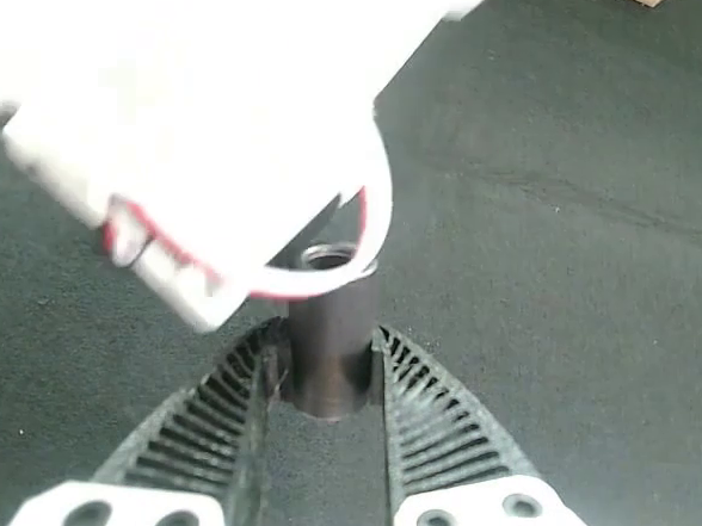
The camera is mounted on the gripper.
[INFO] the sleeve @ (330, 330) range from camera: 11.8 centimeters
[INFO] farther from viewpoint pixel (71, 470) vs pixel (666, 403): Pixel (666, 403)
[INFO] measured distance pixel (666, 403) to the sleeve @ (330, 330): 25.9 centimeters
[INFO] lens-to-pixel (630, 327) distance: 30.8 centimeters
[INFO] estimated depth of pixel (609, 103): 36.0 centimeters
[INFO] viewer distance to pixel (407, 511): 8.0 centimeters
